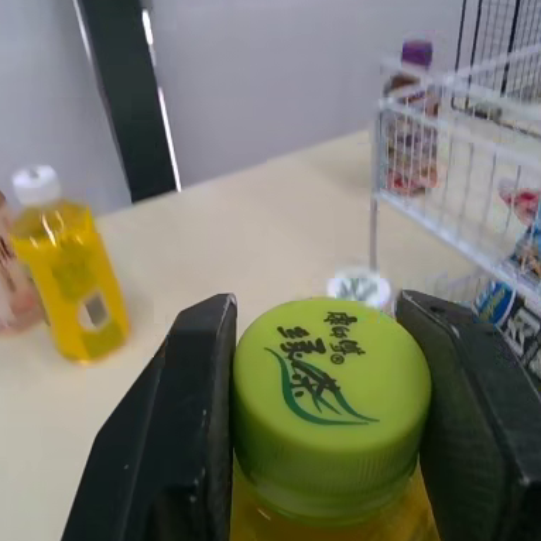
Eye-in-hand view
What's the white cap at pixel x=36, y=184's width?
(A) 5.2 cm (B) 2.9 cm
Answer: B
